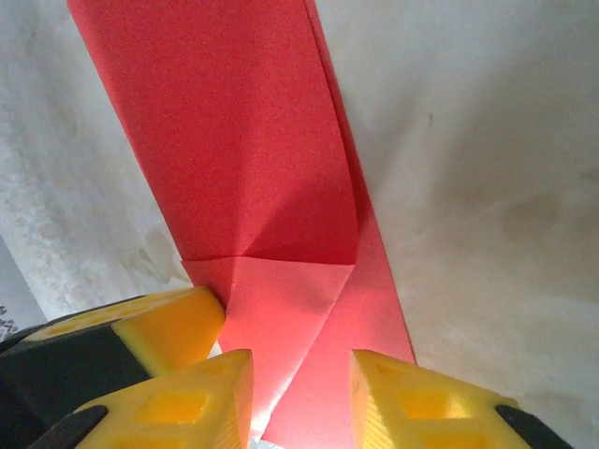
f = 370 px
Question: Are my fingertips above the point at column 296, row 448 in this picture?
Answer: yes

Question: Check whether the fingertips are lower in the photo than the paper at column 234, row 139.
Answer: yes

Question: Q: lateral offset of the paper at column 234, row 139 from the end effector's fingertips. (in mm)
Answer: 19 mm to the left

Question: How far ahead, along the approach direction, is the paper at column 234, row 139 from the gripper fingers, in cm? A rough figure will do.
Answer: 3 cm

